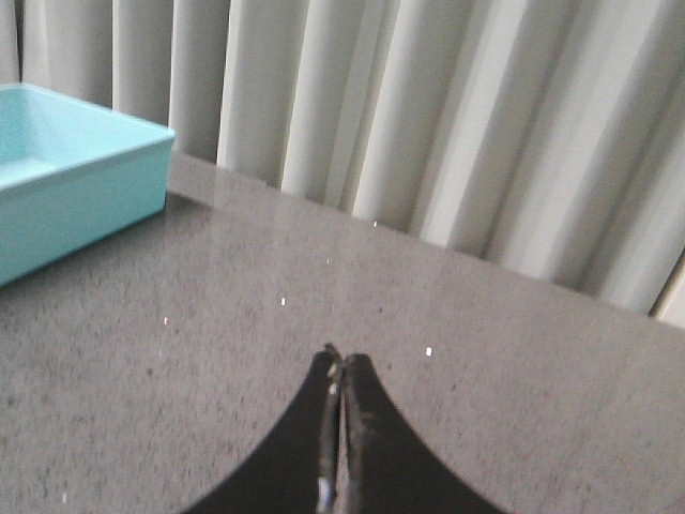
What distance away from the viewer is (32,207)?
0.468m

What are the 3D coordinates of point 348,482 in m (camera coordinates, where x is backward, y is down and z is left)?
(-0.091, 0.041, 0.000)

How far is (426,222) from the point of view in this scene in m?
0.761

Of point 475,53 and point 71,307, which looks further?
point 475,53

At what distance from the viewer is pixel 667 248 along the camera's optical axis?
0.640m

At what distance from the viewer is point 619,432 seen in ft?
1.517

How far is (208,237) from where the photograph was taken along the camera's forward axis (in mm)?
628

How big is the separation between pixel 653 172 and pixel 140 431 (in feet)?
2.041

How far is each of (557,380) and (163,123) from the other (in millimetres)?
723

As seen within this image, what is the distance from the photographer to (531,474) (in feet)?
1.316

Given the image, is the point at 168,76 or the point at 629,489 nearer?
the point at 629,489

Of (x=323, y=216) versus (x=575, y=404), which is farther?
(x=323, y=216)

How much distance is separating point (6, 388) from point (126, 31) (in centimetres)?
60.1

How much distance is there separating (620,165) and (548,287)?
0.172 m

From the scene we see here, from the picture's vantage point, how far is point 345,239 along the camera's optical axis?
69.4cm

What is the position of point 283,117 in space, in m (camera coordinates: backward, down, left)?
(-0.797, -0.195, 0.097)

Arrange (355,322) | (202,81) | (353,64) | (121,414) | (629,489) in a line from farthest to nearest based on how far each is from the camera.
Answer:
1. (202,81)
2. (353,64)
3. (355,322)
4. (629,489)
5. (121,414)

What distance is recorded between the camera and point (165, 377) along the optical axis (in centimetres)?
41.9

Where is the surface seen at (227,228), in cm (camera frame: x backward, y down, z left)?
(-65.6, -2.1, 14.9)

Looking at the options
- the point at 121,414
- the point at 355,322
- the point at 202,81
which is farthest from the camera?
the point at 202,81

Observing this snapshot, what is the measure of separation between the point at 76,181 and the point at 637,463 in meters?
0.556

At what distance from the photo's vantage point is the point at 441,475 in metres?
0.069

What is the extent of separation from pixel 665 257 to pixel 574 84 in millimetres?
238
